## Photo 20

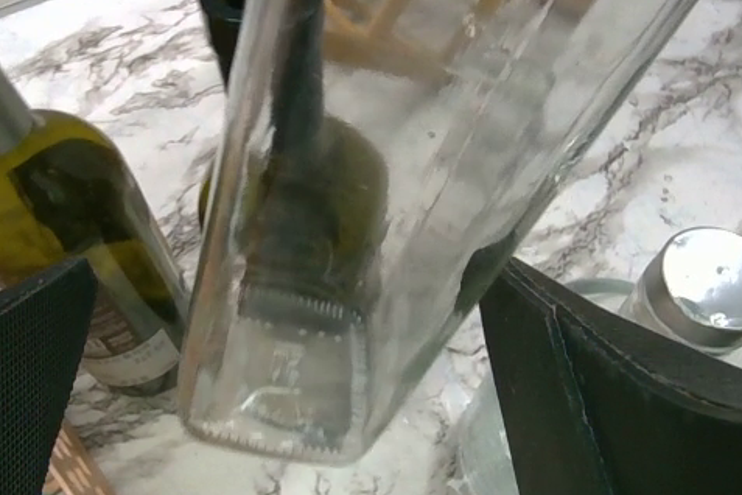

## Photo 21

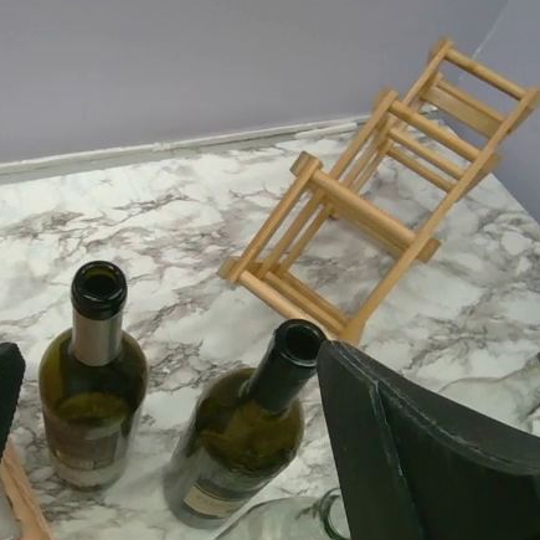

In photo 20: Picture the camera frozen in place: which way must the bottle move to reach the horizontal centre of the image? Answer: right
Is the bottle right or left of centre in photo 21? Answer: left
